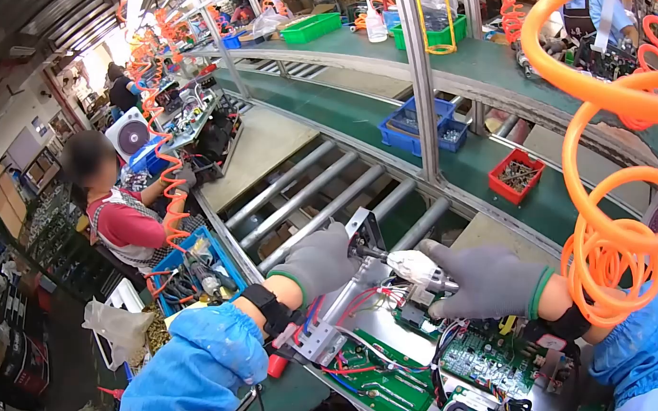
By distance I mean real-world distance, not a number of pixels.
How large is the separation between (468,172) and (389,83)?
31.91 inches

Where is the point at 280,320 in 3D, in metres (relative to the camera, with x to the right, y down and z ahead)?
(-0.051, 0.122, 0.289)

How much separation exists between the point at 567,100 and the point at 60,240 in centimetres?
323.4

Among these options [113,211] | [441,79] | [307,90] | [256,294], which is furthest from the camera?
[307,90]

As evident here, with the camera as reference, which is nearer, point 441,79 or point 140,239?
point 441,79

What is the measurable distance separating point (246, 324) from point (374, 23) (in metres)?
1.003

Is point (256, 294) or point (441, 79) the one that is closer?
point (256, 294)

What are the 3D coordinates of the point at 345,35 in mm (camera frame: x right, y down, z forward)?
(70, -702, 1064)

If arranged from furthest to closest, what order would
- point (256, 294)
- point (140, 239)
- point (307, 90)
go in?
point (307, 90)
point (140, 239)
point (256, 294)

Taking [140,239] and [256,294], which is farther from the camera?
[140,239]

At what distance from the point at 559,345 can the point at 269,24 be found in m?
1.681

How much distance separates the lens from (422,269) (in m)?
0.354

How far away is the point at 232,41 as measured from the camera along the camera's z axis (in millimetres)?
1565

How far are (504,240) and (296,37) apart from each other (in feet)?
3.876

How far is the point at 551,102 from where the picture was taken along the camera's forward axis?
475mm

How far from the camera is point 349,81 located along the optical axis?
1699mm

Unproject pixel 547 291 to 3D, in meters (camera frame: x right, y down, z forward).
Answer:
(0.219, 0.085, 0.223)

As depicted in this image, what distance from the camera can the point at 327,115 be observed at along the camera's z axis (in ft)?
4.884

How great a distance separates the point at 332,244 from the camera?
365 millimetres

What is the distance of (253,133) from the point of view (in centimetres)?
158.7

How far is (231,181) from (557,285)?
1334mm

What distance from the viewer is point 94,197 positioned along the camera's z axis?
93.1 centimetres

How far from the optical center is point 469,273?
0.953ft
